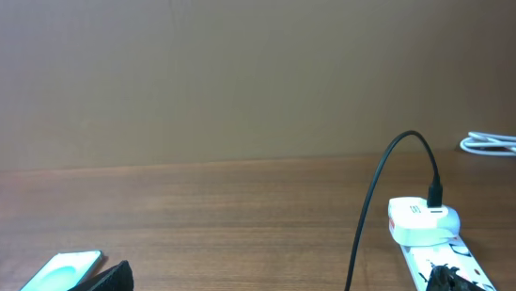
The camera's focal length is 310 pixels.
Going straight from the phone at pixel <69, 267> to the white adapter at pixel <424, 226> covers 411 millimetres.
Measured across, the white adapter at pixel <424, 226> comes to 72 millimetres.
Relative to the camera, the white adapter at pixel <424, 226> sits at a depth of 316 millimetres.
